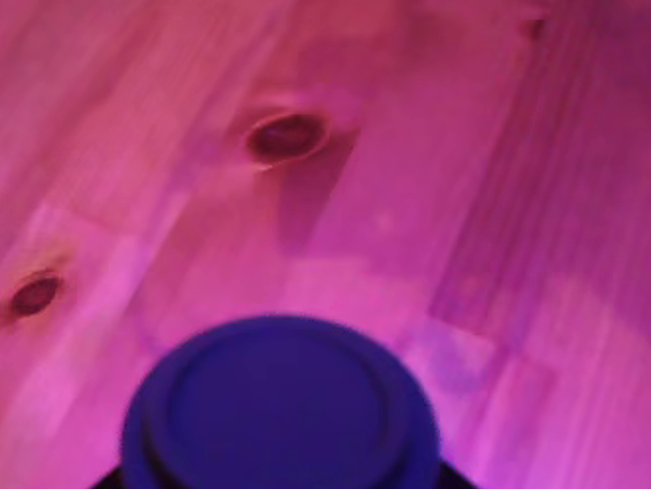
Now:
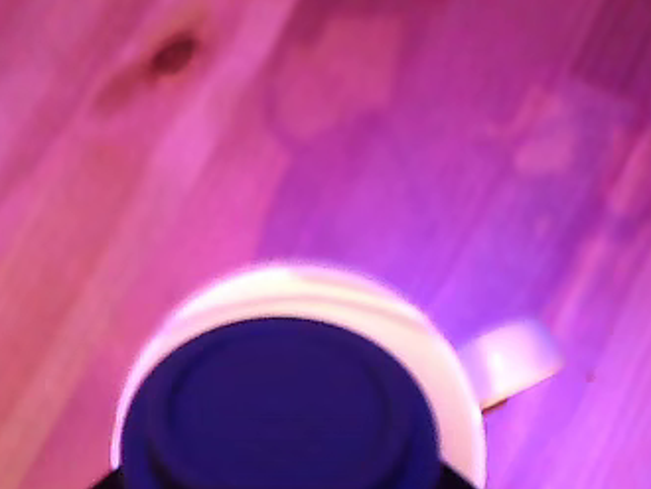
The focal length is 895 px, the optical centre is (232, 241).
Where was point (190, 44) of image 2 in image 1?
[52, 283]
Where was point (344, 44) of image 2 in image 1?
[209, 285]
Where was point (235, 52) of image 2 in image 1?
[99, 293]
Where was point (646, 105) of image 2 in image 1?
[503, 346]
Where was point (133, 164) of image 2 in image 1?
out of view
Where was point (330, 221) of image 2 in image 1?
hidden
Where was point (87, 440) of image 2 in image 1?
out of view
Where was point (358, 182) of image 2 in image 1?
hidden
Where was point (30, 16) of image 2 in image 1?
out of view
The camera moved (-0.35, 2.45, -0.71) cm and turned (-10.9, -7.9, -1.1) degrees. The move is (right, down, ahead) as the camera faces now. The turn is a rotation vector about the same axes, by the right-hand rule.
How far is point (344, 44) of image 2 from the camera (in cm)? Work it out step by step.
In image 1: (209, 285)
Lens distortion: small
Corrected for the turn = (209, 285) rotated by (10.9, 7.9, 1.1) degrees = (334, 114)
Parallax in y = 114 - 44 = 70 px
Pixels from centre = 114 - 241 = -127 px
Depth = (focal length × move down - pixels from centre × move ahead) / parallax = (895 × 2.45 - (-127) × (-0.71)) / 70 = (2192.75 - 90.17) / 70 = 2102.58 / 70 = 30.0 cm
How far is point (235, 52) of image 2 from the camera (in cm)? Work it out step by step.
In image 1: (99, 293)
Lens distortion: small
Corrected for the turn = (99, 293) rotated by (10.9, 7.9, 1.1) degrees = (224, 121)
Parallax in y = 121 - 52 = 69 px
Pixels from centre = 121 - 241 = -120 px
Depth = (focal length × move down - pixels from centre × move ahead) / parallax = (895 × 2.45 - (-120) × (-0.71)) / 69 = (2192.75 - 85.2) / 69 = 2107.55 / 69 = 30.5 cm
